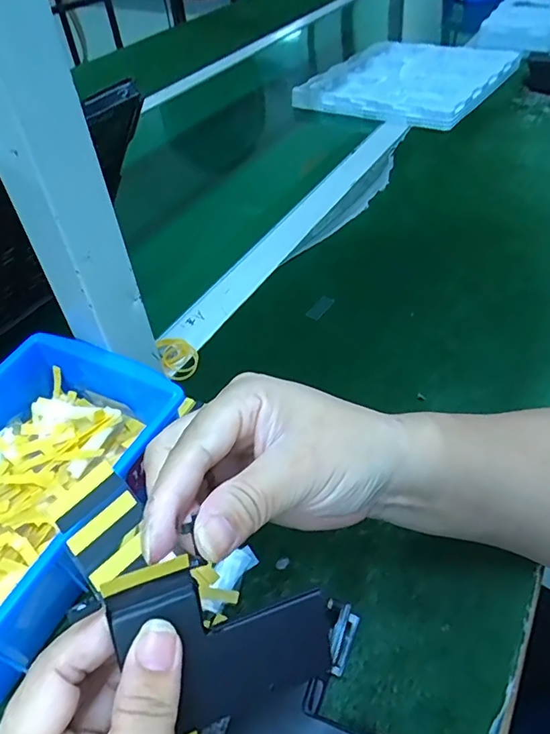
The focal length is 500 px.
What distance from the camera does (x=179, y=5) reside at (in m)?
1.38

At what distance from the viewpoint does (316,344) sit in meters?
0.45

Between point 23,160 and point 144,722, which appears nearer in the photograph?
point 144,722

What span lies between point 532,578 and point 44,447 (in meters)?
0.32

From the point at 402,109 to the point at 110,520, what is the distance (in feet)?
2.50

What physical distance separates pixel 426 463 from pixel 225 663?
0.381ft

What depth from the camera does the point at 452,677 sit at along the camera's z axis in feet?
0.85

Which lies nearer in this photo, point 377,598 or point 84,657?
point 84,657

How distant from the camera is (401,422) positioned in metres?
0.23

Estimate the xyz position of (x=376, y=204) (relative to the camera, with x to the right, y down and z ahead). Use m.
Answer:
(0.125, -0.199, 0.613)

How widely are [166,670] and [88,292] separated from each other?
0.23 meters

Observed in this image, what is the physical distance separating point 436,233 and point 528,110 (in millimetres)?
416

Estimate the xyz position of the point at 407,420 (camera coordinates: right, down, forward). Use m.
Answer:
(0.061, 0.025, 0.230)

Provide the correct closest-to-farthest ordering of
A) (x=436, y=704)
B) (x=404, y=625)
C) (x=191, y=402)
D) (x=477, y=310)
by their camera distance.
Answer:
(x=436, y=704), (x=404, y=625), (x=191, y=402), (x=477, y=310)

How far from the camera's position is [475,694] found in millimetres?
254

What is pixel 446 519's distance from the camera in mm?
242

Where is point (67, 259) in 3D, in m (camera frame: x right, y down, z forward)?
(-0.124, -0.064, 0.298)

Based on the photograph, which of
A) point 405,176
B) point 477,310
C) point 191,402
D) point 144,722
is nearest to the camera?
point 144,722

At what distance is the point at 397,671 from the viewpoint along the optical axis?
26.4cm

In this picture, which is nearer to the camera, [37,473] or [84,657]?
[84,657]

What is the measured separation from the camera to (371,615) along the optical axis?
284 millimetres

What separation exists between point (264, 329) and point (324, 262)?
0.11m

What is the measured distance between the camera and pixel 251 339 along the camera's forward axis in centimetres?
45.1
